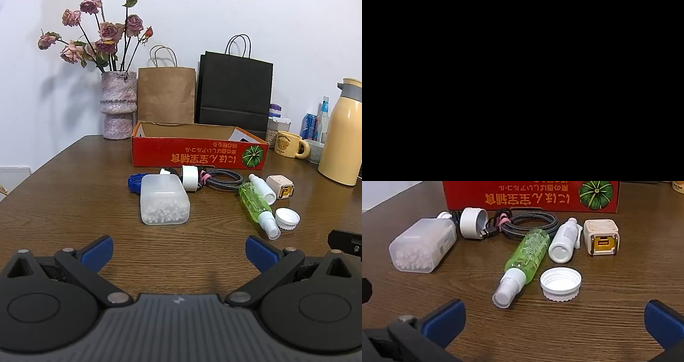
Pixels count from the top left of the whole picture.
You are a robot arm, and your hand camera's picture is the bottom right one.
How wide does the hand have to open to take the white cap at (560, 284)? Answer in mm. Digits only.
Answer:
41
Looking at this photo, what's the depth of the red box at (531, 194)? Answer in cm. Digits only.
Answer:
48.6
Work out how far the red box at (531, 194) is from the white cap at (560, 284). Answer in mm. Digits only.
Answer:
252
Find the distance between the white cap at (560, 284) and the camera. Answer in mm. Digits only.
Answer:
272
